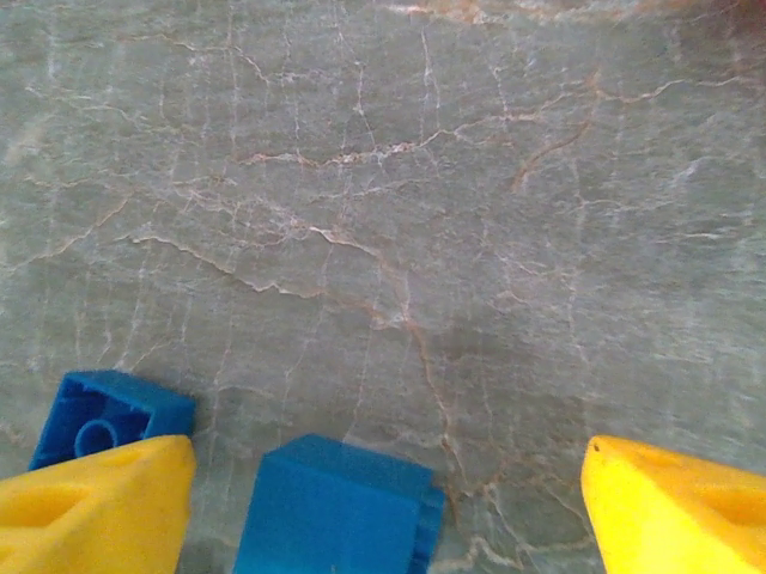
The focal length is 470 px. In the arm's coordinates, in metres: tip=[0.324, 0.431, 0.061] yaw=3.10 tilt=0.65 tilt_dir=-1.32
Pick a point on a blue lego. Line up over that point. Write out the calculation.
Blue lego: at (336, 508)
Spot straight below the gripper: (420, 429)
Offset right in the image ≈ -0.013 m
Offset up in the image ≈ -0.013 m
Image right, in the arm's axes = (cos(yaw), sin(yaw)) = (cos(3.10), sin(3.10)) = (-0.999, 0.042)
Image up, in the arm's axes = (-sin(yaw), cos(yaw)) = (-0.042, -0.999)
Move = offset right × image right + offset up × image up = -0.013 × (-0.999, 0.042) + (-0.013) × (-0.042, -0.999) = (0.014, 0.012) m
Target = tip + move = (0.324, 0.431) + (0.014, 0.012) = (0.338, 0.443) m
Distance to move = √(0.014² + 0.012²) = 0.018 m
Already lined up (within 0.02 m)? 0.018 < 0.02, so yes
